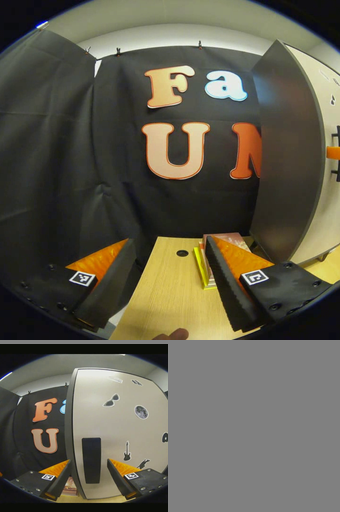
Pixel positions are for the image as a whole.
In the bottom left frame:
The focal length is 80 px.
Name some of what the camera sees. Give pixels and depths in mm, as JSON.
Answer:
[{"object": "door", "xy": [122, 426], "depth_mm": 160}, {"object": "handle", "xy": [91, 460], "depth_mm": 152}]

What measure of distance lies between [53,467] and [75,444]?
7.5 cm

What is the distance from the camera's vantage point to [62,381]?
100.5cm

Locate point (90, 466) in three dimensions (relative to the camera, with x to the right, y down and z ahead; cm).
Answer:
(1.4, 9.7, 15.1)

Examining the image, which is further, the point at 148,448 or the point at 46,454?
the point at 46,454

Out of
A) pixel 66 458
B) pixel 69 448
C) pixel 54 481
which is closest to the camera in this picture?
pixel 54 481

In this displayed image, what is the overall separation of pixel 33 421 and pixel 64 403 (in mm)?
440

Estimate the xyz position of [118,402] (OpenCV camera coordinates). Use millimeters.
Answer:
(86, -73, 170)

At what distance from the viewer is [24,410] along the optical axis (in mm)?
786

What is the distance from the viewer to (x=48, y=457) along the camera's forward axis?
0.712m

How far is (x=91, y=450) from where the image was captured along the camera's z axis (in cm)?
15.5

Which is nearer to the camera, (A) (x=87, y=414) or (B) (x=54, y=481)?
(B) (x=54, y=481)

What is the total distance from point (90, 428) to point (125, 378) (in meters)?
0.245

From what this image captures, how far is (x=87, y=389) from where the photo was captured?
7.24 inches

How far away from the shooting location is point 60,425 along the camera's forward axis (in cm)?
75.4

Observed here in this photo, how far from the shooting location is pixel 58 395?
0.833m

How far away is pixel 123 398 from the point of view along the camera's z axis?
0.171m

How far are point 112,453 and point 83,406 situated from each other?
0.454 feet
